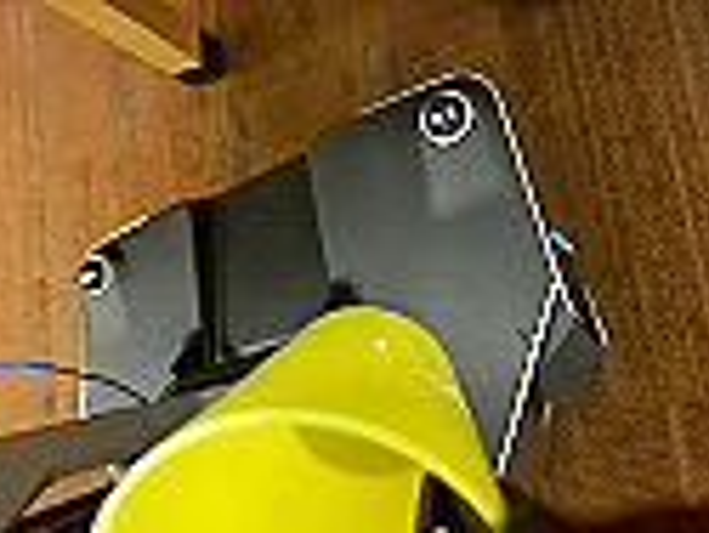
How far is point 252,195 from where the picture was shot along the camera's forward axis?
69.9cm

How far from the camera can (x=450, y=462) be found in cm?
9.6

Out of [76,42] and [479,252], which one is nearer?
[479,252]

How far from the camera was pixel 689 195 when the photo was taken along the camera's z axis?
25.82 inches

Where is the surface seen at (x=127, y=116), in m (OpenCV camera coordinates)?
(-0.498, -0.332, 1.162)

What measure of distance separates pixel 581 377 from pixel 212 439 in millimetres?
462

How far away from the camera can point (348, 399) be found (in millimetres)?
112

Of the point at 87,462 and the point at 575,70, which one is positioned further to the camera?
the point at 575,70

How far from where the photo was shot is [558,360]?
0.455 meters

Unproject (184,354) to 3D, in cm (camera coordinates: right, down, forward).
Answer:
(-20.7, 10.8, 64.2)

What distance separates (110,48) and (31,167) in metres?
0.368

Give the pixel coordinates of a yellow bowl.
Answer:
[320, 428]

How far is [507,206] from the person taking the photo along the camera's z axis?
0.469 meters

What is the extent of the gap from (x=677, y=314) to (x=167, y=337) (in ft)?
2.181

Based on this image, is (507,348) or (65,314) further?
(65,314)

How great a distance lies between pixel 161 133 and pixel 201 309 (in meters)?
0.608

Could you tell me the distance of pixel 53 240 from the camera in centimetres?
125.7

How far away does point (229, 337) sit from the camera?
2.133ft
